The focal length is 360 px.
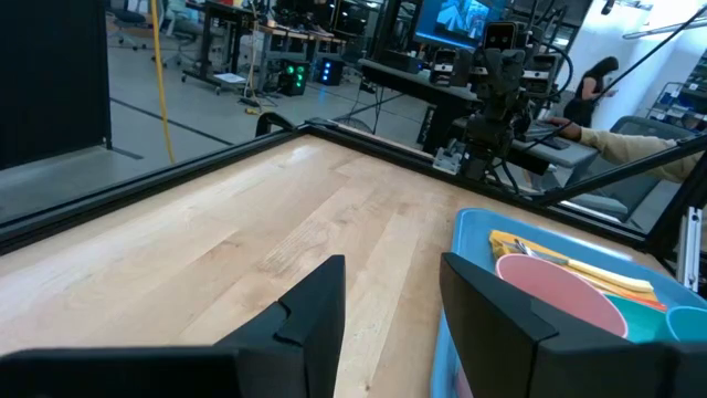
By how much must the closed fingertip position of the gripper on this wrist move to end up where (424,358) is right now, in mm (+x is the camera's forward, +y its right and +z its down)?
(194, 48, 113)

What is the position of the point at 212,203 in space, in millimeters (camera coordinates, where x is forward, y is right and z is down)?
(432, -174, 1)

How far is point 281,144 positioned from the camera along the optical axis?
0.68 meters

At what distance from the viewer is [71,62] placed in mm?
2003

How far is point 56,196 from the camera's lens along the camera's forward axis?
5.590ft

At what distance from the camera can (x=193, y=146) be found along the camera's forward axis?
2.54m

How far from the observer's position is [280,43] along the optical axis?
394.3 cm

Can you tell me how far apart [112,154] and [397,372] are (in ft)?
8.25

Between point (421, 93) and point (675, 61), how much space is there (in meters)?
4.04

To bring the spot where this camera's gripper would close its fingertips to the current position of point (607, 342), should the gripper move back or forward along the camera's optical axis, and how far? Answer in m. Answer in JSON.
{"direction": "back", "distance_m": 0.053}

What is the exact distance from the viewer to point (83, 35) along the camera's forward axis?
203.4cm

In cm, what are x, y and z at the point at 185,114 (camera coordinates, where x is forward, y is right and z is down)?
(307.4, -148.3, -76.4)

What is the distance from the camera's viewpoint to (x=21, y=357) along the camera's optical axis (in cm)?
3.5

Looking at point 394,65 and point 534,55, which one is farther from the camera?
point 394,65

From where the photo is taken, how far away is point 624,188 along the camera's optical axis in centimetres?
160.1

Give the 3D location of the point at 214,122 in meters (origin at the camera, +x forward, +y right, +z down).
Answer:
(3.096, -1.231, -0.700)

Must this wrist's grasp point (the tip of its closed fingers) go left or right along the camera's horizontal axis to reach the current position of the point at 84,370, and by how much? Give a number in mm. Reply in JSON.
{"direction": "left", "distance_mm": 37}

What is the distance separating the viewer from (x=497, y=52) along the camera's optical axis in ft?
1.61

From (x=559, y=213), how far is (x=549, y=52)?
0.31 meters

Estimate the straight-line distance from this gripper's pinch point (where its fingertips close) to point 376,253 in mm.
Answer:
323

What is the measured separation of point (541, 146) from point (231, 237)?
996 millimetres

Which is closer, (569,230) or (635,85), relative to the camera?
(569,230)

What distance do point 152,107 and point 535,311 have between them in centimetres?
361.3

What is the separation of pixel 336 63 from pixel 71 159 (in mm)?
3118

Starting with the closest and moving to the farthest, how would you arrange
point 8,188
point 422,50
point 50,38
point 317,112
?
point 422,50 < point 8,188 < point 50,38 < point 317,112

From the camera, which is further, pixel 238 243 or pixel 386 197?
pixel 386 197

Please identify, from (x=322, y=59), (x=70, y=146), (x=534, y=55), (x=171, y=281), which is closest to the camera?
(x=171, y=281)
